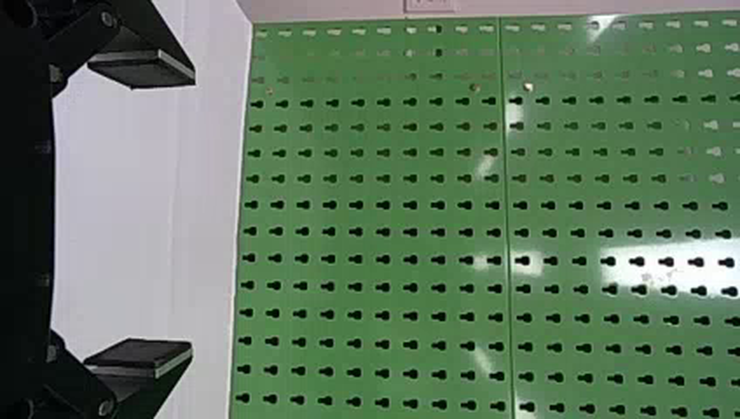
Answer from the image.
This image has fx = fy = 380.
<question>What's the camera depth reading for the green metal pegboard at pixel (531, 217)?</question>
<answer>The green metal pegboard at pixel (531, 217) sits about 27.5 inches away.</answer>
